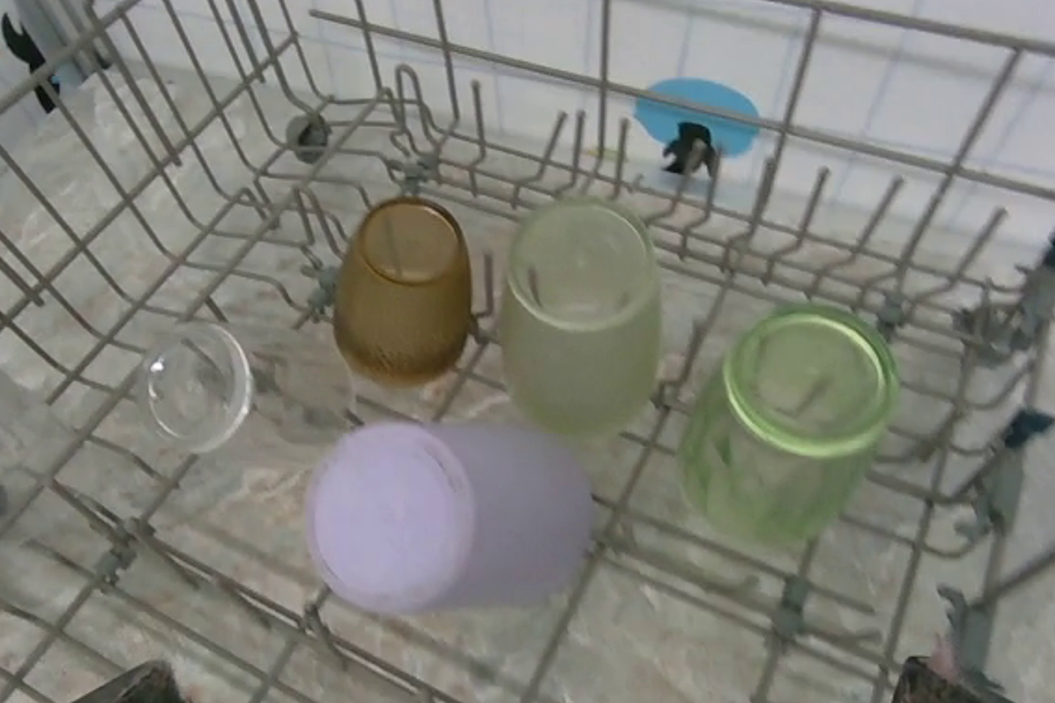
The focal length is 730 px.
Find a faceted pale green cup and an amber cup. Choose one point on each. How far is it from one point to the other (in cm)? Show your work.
Faceted pale green cup: pixel (787, 423), depth ≈ 27.4 cm
Amber cup: pixel (404, 292), depth ≈ 34.8 cm
Offset in the image plane ≈ 16.8 cm
Depth offset = 34.8 - 27.4 = 7.4 cm
Straight-line distance = √(offset in the image plane² + depth offset²) = √(16.8² + 7.4²) = 18.4 cm
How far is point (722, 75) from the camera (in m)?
0.48
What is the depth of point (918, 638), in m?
0.35
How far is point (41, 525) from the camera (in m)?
0.41
